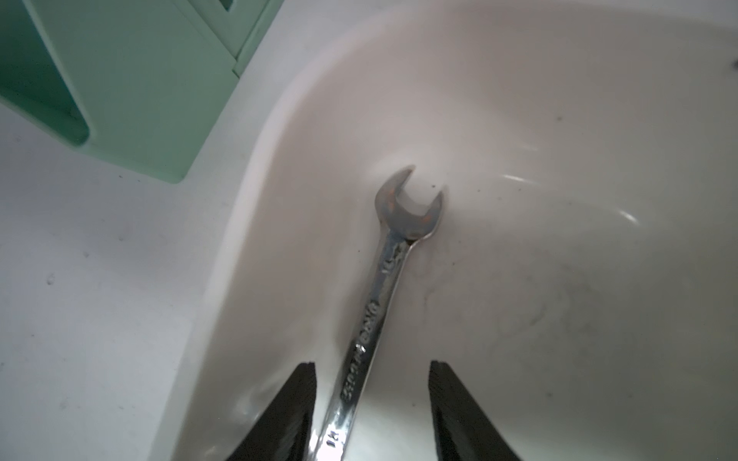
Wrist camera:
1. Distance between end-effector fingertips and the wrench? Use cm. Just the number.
6
